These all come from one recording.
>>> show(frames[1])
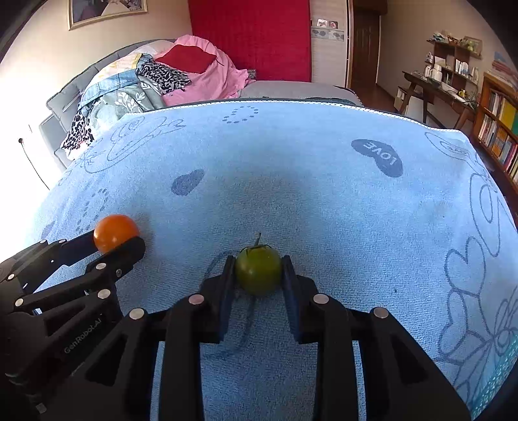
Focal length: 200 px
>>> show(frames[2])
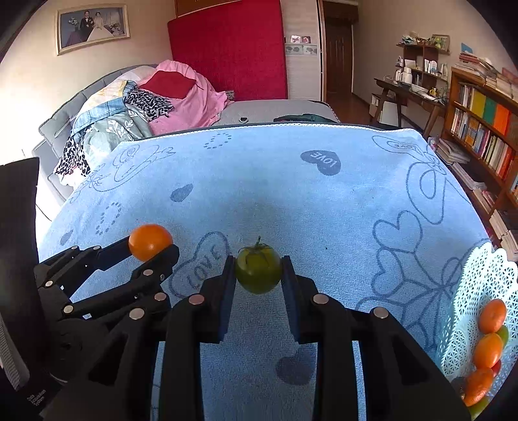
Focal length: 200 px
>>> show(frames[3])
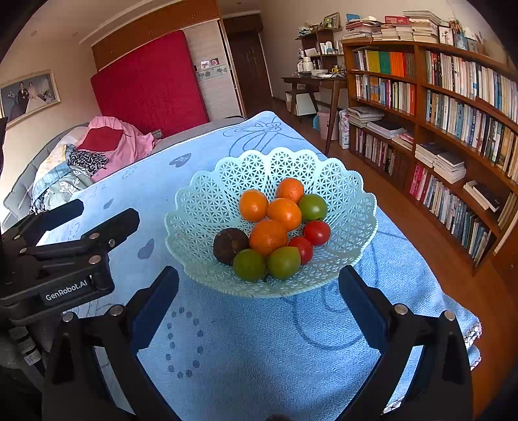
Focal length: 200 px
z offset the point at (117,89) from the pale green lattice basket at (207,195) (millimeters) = 1957
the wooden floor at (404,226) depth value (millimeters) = 1001
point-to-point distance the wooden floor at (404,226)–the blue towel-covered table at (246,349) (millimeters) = 1279
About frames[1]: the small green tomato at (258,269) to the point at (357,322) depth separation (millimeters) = 41
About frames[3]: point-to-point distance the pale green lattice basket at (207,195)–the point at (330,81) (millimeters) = 1775
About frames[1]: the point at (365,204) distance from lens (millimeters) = 154
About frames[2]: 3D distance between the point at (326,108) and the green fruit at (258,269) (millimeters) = 2011
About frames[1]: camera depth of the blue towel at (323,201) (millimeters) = 161
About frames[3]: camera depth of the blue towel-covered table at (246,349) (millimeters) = 141
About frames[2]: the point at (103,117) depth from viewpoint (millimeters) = 764
